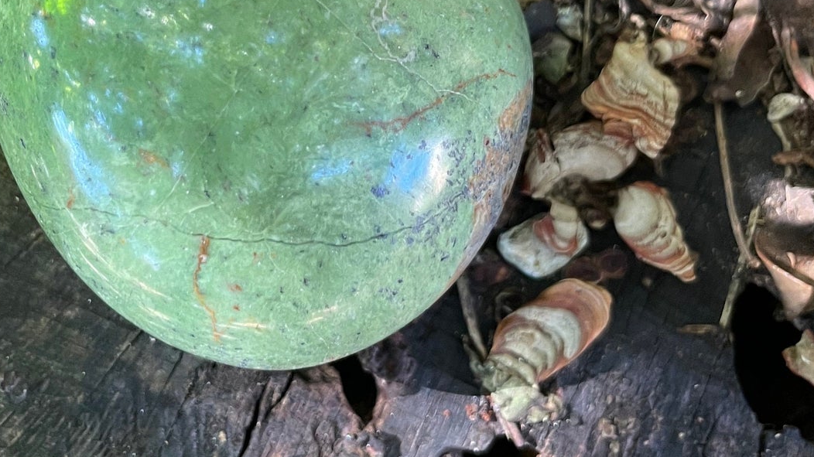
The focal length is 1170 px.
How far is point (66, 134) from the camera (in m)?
0.163
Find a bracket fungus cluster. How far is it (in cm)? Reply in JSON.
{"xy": [597, 170], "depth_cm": 19.9}
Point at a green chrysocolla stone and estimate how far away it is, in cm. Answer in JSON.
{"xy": [254, 85], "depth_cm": 15.6}
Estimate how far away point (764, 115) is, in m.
0.201
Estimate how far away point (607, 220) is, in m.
0.203
